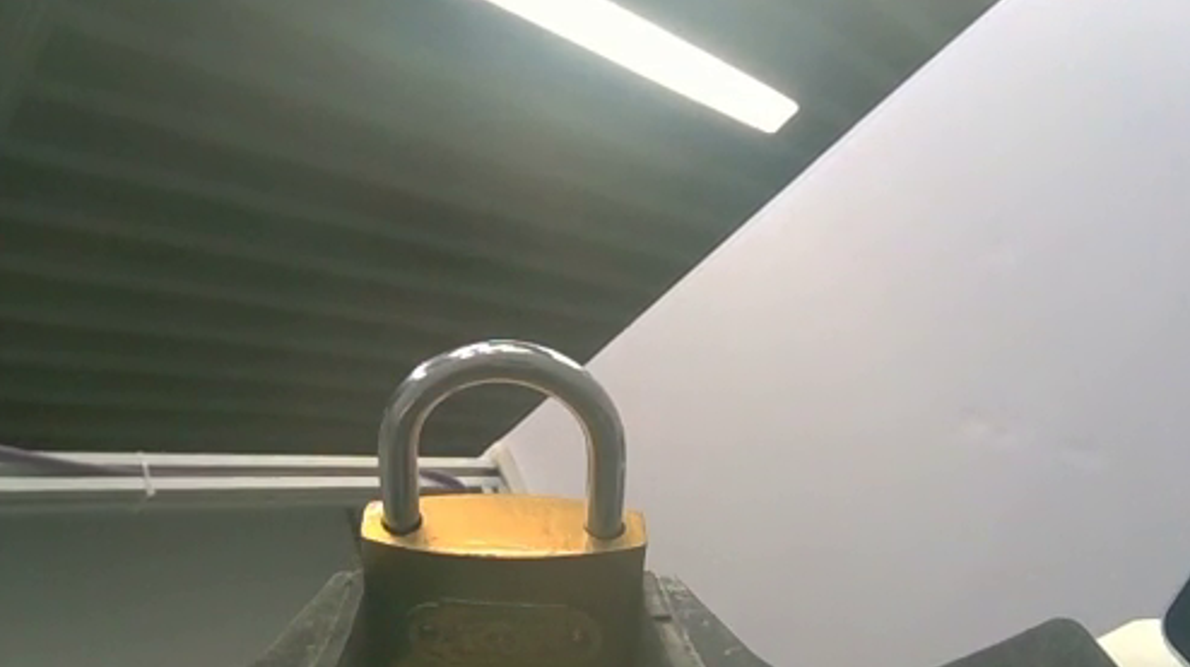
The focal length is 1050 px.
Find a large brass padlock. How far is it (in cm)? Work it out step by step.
Pixel: (499, 571)
Edges: (362, 529), (644, 529)
Span in the image = 644 - 362 = 282 px
Actual span ~ 3.7 cm
Depth = focal length * actual span / span in the image = 1050 * 3.7 / 282 = 13.8 cm
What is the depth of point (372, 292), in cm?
320.9
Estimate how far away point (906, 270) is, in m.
0.71
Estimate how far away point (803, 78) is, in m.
2.99
